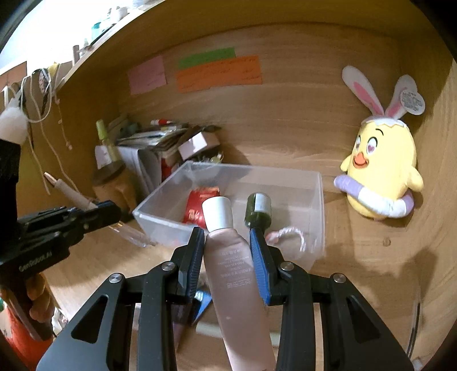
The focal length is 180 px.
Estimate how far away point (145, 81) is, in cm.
39.2
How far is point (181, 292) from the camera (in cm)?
6.5
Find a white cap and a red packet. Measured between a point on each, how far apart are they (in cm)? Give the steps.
White cap: pixel (218, 215), depth ≈ 11.7 cm
Red packet: pixel (194, 211), depth ≈ 31.5 cm
Offset in the image plane ≈ 5.6 cm
Depth offset = 31.5 − 11.7 = 19.8 cm
Distance = √(offset in the image plane² + depth offset²) = √(5.6² + 19.8²) = 20.6 cm
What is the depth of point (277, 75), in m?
0.290
